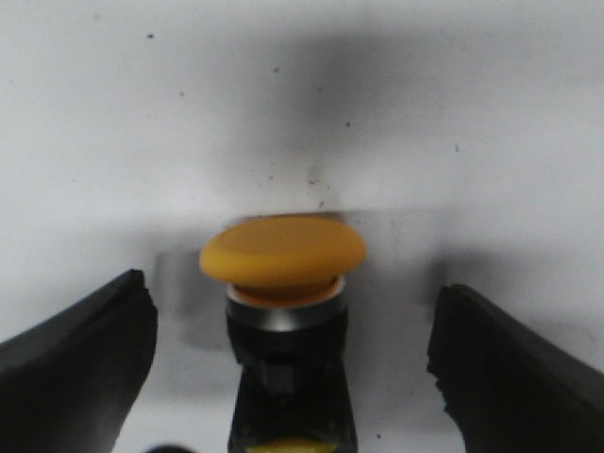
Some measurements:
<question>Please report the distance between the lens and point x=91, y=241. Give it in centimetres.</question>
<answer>Approximately 12.6 centimeters</answer>
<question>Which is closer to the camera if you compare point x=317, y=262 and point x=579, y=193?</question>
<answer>Point x=317, y=262</answer>
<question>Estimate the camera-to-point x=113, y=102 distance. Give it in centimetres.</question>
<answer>Approximately 12.0 centimeters</answer>
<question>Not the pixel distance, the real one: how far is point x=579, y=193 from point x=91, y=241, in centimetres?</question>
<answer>Approximately 13.2 centimeters</answer>
